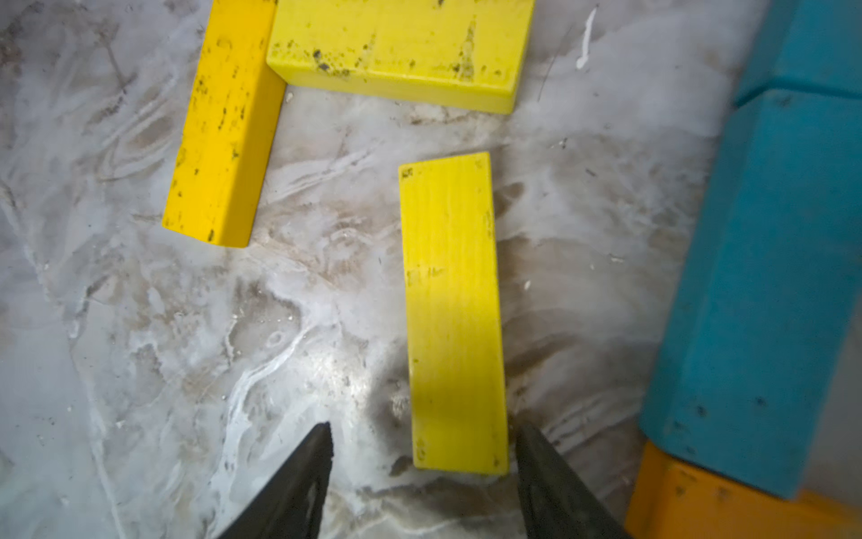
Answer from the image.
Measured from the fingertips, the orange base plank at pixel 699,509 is 72 millimetres away.
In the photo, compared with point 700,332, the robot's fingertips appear lower.
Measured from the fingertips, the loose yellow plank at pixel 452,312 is 39 millimetres away.
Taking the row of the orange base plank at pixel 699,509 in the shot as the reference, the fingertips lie above it.
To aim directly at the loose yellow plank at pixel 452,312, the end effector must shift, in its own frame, up.
